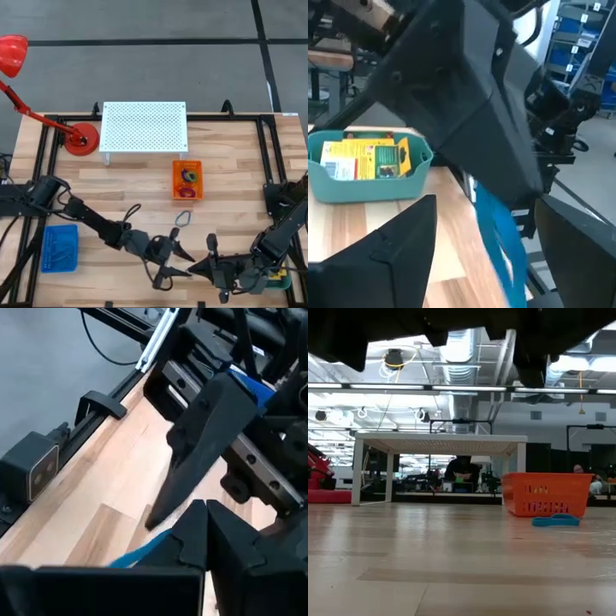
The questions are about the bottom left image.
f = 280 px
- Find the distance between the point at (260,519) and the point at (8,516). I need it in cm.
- Around 29.2 cm
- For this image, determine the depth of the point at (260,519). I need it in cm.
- Around 36.2 cm
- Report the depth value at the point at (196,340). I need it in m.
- Around 0.150 m
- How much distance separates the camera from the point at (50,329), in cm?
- Around 218.5 cm
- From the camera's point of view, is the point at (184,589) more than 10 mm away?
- Yes
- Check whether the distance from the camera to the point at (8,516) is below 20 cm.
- No
